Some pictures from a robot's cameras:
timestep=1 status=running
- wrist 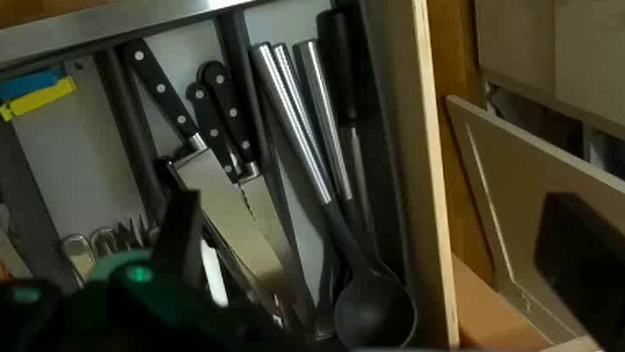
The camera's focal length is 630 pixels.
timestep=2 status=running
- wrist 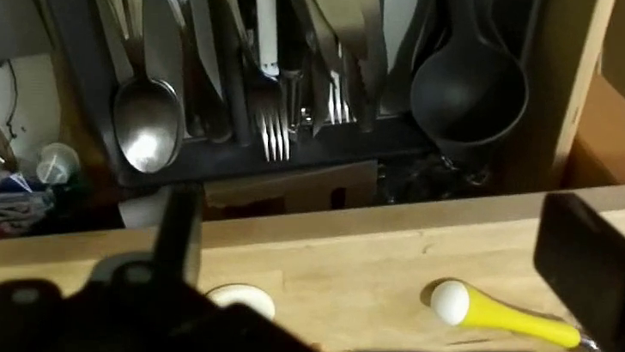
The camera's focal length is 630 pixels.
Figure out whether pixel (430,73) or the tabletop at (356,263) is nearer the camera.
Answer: the tabletop at (356,263)
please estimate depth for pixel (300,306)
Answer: approx. 41.5 cm
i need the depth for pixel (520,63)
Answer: approx. 48.5 cm
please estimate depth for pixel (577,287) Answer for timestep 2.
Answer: approx. 14.9 cm
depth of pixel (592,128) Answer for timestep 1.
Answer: approx. 123.4 cm
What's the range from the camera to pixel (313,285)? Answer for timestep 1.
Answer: approx. 68.0 cm
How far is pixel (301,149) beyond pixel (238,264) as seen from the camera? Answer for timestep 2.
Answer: approx. 15.7 cm
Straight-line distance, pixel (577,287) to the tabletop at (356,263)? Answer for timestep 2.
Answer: approx. 25.0 cm
